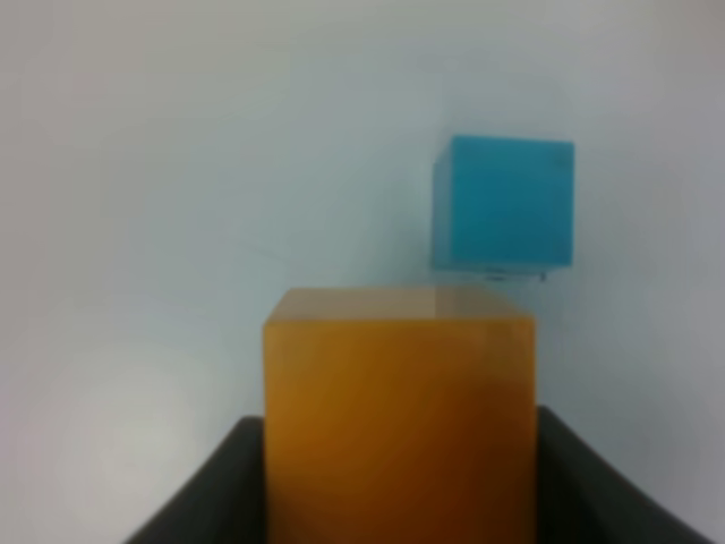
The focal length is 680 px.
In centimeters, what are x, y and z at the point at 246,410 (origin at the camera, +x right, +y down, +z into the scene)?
(-3.9, 4.7, 23.7)

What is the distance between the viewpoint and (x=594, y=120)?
0.847 feet

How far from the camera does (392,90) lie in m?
0.253

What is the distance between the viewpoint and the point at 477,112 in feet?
0.835

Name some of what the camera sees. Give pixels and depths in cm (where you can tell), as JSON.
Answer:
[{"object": "orange cube", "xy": [399, 397]}, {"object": "blue cube", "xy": [504, 204], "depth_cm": 21.0}]

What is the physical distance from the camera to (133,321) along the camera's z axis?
0.237 metres

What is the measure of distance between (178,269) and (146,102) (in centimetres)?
6.1

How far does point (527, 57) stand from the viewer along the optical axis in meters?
0.259

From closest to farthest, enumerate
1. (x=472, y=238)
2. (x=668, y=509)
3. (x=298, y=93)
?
(x=668, y=509) < (x=472, y=238) < (x=298, y=93)

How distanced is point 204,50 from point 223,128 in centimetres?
2.9

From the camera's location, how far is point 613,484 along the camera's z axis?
0.388 ft

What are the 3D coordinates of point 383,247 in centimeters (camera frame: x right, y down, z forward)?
(0.9, -1.0, 24.7)

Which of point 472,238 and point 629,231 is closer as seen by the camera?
point 472,238

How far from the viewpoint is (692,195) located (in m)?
0.258

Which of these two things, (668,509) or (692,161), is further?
(692,161)

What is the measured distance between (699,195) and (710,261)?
0.025 metres

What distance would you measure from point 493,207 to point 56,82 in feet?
0.521

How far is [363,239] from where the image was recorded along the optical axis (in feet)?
0.809
